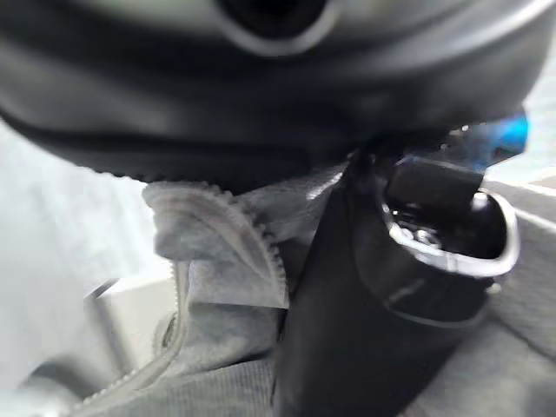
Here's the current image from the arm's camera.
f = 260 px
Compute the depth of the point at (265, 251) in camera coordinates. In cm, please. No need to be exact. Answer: ~7 cm
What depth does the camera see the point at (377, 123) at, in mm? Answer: ~65 mm
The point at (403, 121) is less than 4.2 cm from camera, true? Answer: No
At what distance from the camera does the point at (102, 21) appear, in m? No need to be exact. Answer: ~0.04 m
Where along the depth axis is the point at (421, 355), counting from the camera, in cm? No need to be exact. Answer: ~6 cm
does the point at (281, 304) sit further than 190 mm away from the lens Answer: No
